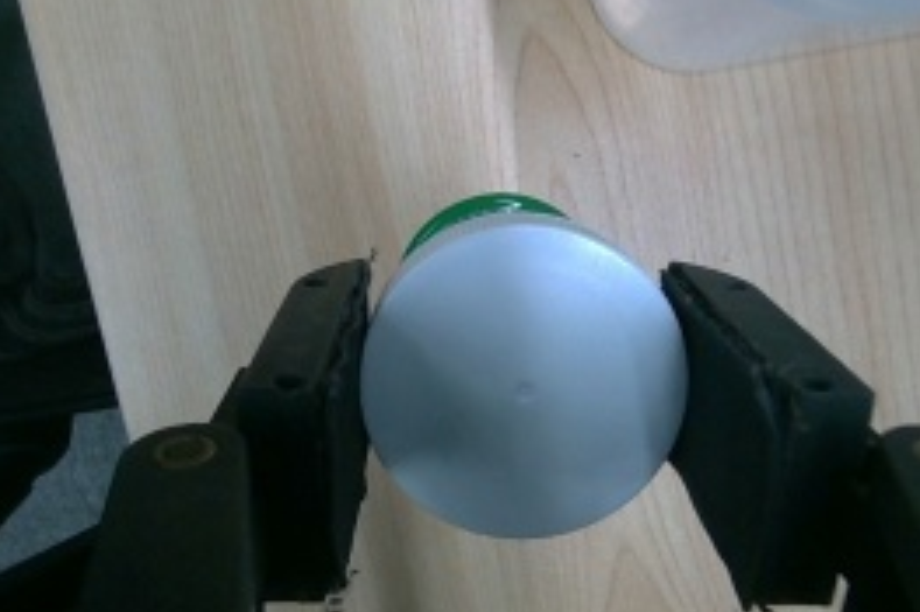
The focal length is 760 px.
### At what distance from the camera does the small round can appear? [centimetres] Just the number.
8.6

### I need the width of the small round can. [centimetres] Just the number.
3.8

